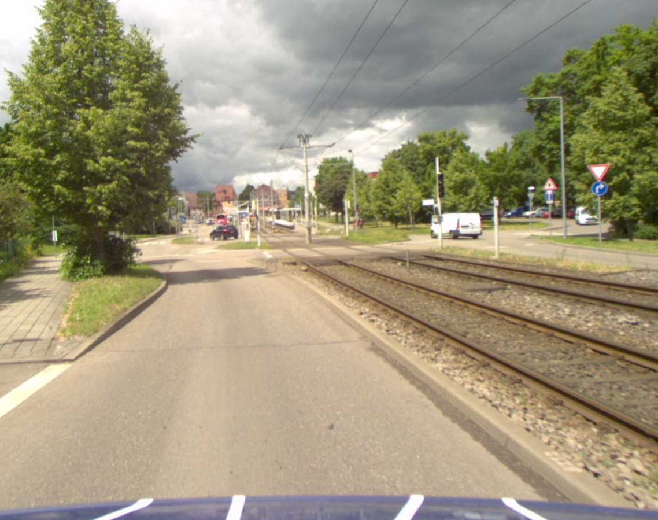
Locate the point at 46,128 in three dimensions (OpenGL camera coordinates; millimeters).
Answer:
(-7528, 3476, -12756)

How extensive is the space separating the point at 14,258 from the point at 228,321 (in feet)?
50.0

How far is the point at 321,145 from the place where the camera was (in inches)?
1531

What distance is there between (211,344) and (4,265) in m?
13.5

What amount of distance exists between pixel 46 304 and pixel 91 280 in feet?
14.1

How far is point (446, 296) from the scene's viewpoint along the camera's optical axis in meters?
11.6

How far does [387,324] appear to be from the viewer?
30.3 ft

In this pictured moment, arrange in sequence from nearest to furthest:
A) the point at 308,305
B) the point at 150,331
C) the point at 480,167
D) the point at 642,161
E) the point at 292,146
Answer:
the point at 150,331, the point at 308,305, the point at 642,161, the point at 292,146, the point at 480,167

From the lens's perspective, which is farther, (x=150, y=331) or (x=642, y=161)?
(x=642, y=161)

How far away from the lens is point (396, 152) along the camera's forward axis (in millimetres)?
79135

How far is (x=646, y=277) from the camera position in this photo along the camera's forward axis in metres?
13.5

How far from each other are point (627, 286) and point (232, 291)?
29.5 feet

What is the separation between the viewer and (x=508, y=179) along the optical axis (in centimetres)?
6701

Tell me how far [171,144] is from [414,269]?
905cm

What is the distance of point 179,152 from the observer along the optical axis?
16.5 m

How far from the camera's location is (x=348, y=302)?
11.4m

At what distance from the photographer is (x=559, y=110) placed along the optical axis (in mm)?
37691

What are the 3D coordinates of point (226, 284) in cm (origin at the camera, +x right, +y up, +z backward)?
(-319, -73, -1555)

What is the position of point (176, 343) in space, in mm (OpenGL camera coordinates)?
(-2294, -1228, -7545)

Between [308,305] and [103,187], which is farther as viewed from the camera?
[103,187]

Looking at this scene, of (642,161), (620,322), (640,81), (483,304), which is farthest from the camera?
(640,81)

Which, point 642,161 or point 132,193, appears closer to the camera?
point 132,193

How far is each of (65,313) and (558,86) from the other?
37.0 m
